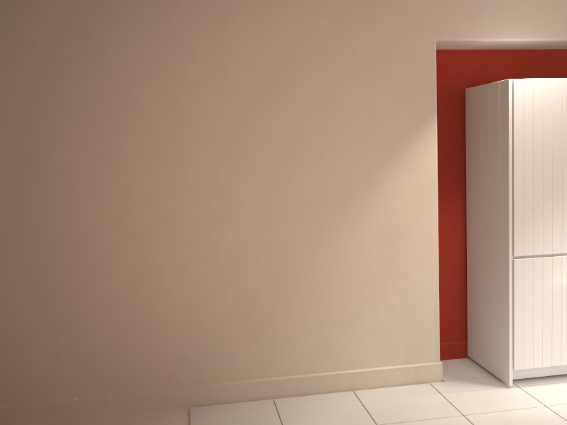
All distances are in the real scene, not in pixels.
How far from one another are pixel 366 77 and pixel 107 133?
1870mm

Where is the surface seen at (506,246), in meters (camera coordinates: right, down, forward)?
(1.63, 0.25, 4.58)

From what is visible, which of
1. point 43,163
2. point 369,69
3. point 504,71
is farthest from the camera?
point 504,71

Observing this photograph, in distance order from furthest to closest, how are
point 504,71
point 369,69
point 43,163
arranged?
point 504,71
point 369,69
point 43,163

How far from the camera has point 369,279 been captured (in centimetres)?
471

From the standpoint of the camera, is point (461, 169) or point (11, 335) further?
point (461, 169)

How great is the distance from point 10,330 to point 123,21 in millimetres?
2235

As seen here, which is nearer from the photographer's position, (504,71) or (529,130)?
(529,130)

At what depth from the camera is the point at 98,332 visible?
4.44 meters

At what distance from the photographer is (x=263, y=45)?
174 inches

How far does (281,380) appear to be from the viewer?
4.65 meters

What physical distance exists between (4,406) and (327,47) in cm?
335

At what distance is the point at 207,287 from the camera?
4.53 meters

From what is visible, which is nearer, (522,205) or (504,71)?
(522,205)

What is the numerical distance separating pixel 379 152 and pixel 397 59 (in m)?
0.70

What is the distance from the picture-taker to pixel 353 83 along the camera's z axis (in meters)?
4.55

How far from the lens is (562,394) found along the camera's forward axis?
4499 mm

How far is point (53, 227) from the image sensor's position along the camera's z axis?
4.33 meters

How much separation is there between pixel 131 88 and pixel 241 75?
76cm

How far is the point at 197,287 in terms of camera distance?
452 cm

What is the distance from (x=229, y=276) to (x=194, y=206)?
1.85ft

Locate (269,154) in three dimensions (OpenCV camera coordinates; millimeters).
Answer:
(-99, -417, 4507)

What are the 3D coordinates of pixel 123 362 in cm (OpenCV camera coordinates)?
(-112, 106, 449)
